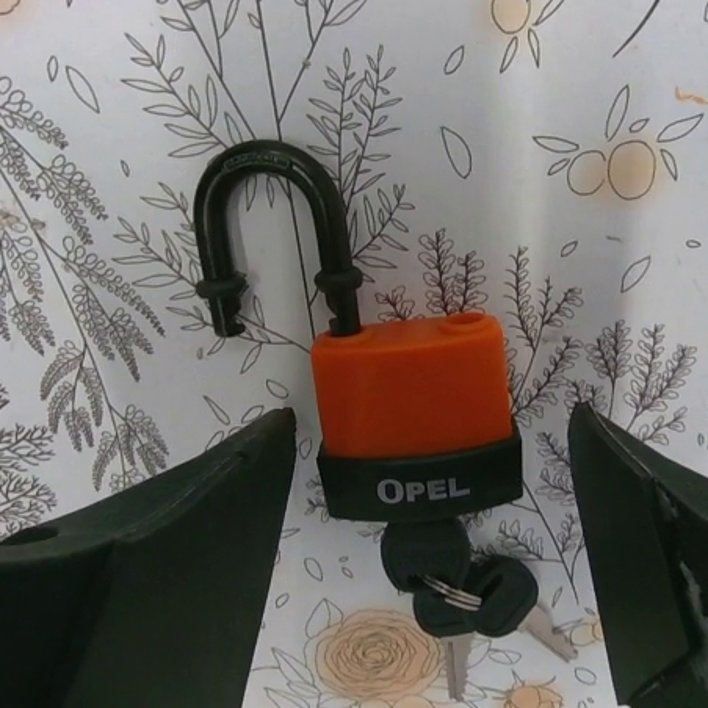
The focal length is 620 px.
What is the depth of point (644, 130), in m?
0.132
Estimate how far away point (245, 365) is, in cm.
14.7
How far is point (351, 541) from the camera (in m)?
0.170
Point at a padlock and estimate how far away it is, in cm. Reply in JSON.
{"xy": [422, 437], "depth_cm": 13.2}
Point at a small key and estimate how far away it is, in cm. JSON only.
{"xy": [502, 581], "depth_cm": 16.9}
